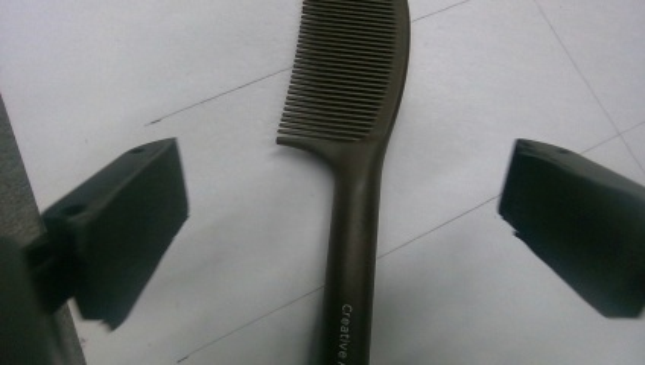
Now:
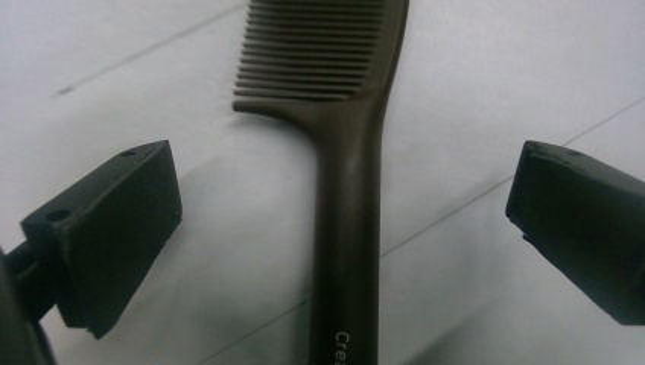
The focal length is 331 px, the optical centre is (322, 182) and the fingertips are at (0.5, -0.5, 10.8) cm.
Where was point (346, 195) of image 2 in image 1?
[354, 209]
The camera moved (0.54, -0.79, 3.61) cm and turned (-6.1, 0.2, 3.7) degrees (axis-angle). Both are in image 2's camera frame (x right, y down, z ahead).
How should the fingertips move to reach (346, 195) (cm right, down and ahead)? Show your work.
Match in image 1: (354, 209)
Lens distortion: small
With the camera's turn undone = (354, 209) rotated by (6.1, -0.2, -3.7) degrees = (353, 172)
Disparity in y = 172 - 195 = -23 px
Pixels from centre = 172 - 182 = -10 px
Depth = (focal length * move down - pixels from centre * move ahead) / disparity = (331 * (-0.79) - (-10) * 3.61) / (-23) = (-261.49 - (-36.1)) / (-23) = -225.39 / (-23) = 9.8 cm
Right of the camera = (x - centre x) * depth / focal length = (346 - 322) * 9.8 / 331 = 0.7 cm
Down from the camera = (y - centre y) * depth / focal length = (195 - 182) * 9.8 / 331 = 0.4 cm
Offset = (right, down, depth) - fingertips = (0.7, 0.4, 9.8) - (0.5, -0.5, 10.8) = (0.2, 0.9, -1.0) cm
Between the fingers? yes
